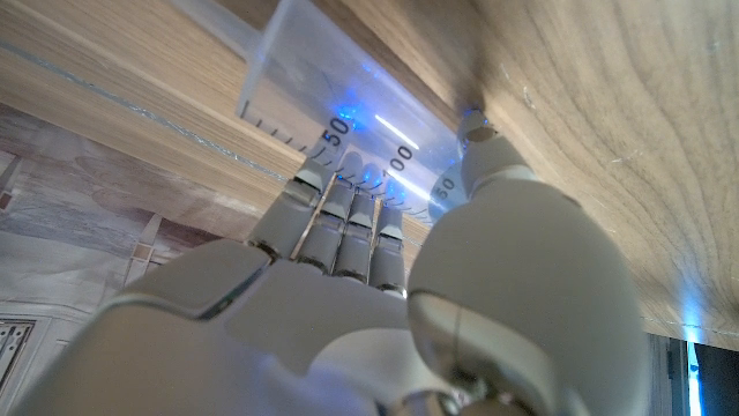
Compute the depth of point <579, 30> in camera coordinates.
A. 15.4 cm B. 8.5 cm
=> B
Compute the depth of point <198, 67> in camera coordinates.
A. 4.2 cm B. 8.2 cm C. 16.0 cm D. 31.5 cm
=> C
Compute the depth of point <132, 148> in camera coordinates.
A. 38.6 cm B. 146.1 cm C. 19.9 cm D. 75.1 cm
=> A
Compute the depth of point <268, 197> in camera coordinates.
A. 29.4 cm B. 42.6 cm
=> B
Compute the depth of point <524, 20> in camera coordinates.
A. 8.6 cm B. 16.6 cm
=> A
Compute the depth of point <641, 128> in camera coordinates.
A. 19.6 cm B. 34.2 cm C. 6.4 cm D. 11.2 cm
=> D
depth of point <609, 108>
A. 19.6 cm B. 10.7 cm
=> B
